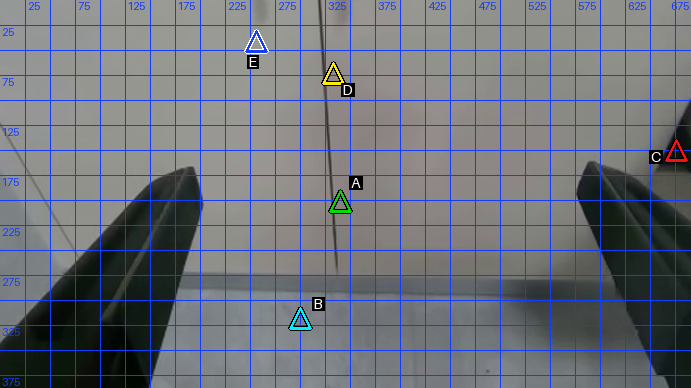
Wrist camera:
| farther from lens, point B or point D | point B |
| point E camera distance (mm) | 504 |
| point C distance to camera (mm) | 570 |
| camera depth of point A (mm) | 650 |
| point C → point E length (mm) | 471 |
